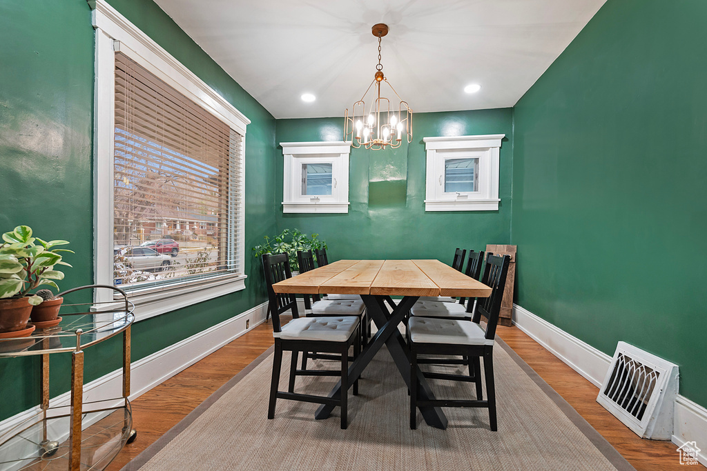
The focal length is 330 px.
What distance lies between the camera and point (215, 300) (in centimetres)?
301

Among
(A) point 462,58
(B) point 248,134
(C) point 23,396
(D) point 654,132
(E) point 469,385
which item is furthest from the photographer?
(B) point 248,134

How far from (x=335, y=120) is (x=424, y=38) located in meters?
1.95

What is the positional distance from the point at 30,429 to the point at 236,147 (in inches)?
106

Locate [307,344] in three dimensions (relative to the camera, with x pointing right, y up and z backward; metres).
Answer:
(-0.23, -0.56, -1.70)

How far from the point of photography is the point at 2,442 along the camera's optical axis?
1.38m

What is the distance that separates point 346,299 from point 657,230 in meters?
2.01

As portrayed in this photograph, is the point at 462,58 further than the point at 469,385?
Yes

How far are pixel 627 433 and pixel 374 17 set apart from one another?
297 cm

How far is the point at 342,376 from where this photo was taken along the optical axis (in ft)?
5.45

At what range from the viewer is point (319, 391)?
7.02 ft

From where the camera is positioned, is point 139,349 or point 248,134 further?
point 248,134

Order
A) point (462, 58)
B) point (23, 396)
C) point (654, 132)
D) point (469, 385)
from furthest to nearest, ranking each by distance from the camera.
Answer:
point (462, 58) > point (469, 385) > point (654, 132) > point (23, 396)

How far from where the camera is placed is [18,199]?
4.83 feet

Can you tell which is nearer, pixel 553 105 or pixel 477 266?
pixel 477 266

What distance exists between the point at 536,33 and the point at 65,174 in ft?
10.8

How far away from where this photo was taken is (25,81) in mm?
1499

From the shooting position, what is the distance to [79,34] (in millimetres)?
1743

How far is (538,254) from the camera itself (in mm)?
3352

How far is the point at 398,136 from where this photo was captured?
8.73 ft

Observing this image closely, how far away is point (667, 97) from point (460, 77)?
6.21 feet

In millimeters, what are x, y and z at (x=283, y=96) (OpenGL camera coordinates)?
(-803, 1591, -3818)

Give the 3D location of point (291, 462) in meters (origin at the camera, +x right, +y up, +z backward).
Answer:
(-0.27, -0.99, -1.45)
